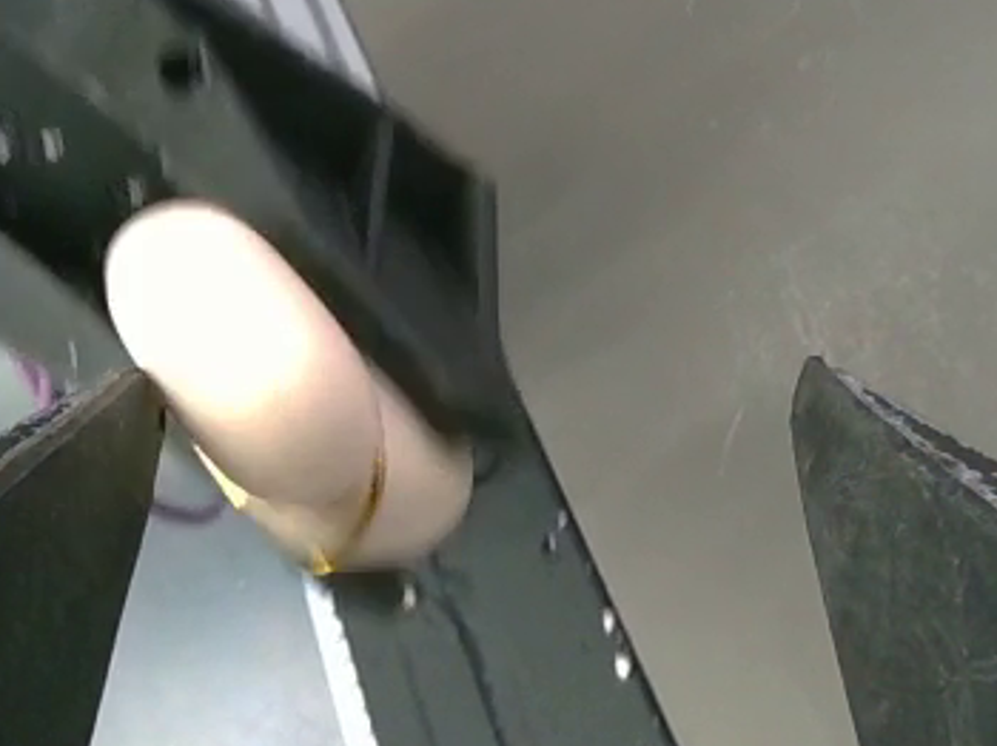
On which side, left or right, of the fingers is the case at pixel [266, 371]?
Left
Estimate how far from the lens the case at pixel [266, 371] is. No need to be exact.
~140 millimetres
